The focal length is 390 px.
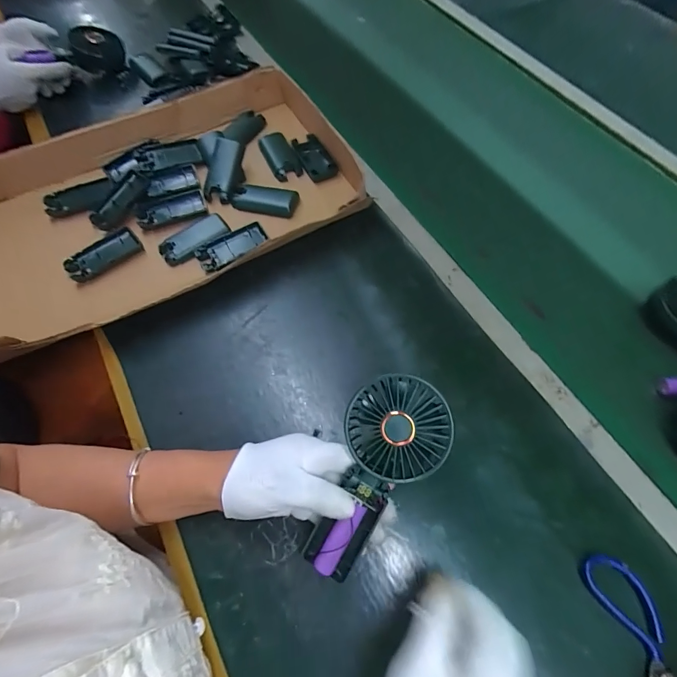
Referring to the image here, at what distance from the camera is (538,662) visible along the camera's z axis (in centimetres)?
32.3

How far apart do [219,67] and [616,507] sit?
2.846 feet

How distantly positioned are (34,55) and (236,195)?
18.51 inches

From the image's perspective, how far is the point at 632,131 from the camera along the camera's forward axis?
2.110 feet

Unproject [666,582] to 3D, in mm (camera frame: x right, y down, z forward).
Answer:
(289, 215, 340)

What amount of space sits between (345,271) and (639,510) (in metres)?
0.404

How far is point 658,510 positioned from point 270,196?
576 mm

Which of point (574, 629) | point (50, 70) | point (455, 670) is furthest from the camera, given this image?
point (50, 70)

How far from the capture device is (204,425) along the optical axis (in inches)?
16.83

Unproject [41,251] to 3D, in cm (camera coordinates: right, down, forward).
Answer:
(-45.5, -13.4, 60.5)

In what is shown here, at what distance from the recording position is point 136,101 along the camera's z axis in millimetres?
701

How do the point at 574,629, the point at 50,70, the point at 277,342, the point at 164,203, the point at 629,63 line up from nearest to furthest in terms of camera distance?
the point at 574,629, the point at 277,342, the point at 164,203, the point at 50,70, the point at 629,63

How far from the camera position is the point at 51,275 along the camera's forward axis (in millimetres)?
615

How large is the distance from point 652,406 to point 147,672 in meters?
0.519

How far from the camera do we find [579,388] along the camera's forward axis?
47.4 cm

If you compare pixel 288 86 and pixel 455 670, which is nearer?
pixel 455 670

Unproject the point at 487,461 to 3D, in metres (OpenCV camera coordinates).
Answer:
(0.152, 0.126, 0.397)

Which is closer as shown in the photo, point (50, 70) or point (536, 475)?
point (536, 475)

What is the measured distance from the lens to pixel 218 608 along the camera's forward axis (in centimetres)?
34.8

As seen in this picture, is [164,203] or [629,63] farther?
[629,63]

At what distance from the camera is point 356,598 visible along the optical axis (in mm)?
347

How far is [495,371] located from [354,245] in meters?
0.248

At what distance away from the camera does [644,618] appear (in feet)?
1.061
